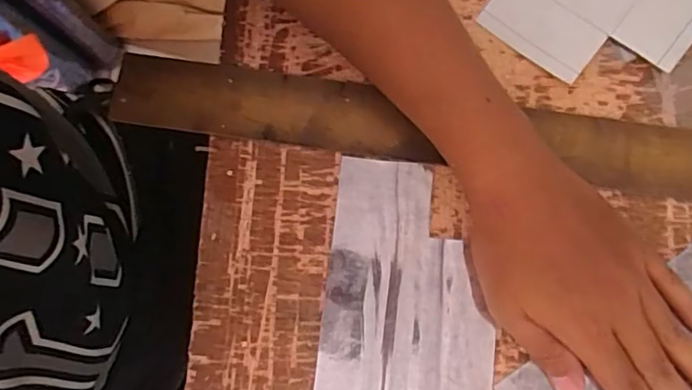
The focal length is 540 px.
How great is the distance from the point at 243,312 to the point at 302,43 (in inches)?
7.10

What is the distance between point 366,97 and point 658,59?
0.20m

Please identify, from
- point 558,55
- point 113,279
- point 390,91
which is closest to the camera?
point 390,91

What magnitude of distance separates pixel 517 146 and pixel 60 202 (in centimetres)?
26.5

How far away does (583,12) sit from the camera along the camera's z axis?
35.0 centimetres

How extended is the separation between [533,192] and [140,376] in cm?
42.5

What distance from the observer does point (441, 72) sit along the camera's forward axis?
0.29 metres

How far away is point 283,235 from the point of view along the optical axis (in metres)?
0.35

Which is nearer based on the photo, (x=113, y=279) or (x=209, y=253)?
(x=209, y=253)

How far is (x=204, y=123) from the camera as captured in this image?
35.9 centimetres

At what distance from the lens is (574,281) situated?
291 mm

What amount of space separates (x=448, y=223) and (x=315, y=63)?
0.14 m

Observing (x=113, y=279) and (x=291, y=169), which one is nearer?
(x=291, y=169)

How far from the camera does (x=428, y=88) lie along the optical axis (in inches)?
11.54

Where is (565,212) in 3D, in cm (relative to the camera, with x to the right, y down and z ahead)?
(12.2, 1.0, 29.3)

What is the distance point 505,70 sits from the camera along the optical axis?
355 millimetres

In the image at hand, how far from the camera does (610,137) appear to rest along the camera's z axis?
1.121 ft

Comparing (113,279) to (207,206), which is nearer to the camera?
(207,206)

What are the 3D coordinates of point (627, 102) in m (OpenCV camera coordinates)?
(0.189, -0.062, 0.349)

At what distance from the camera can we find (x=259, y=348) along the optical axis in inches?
13.29

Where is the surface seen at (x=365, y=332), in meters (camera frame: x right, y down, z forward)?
(0.013, 0.083, 0.335)

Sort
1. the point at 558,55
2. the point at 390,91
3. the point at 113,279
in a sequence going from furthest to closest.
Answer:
1. the point at 113,279
2. the point at 558,55
3. the point at 390,91

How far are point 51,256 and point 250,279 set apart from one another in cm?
11.3
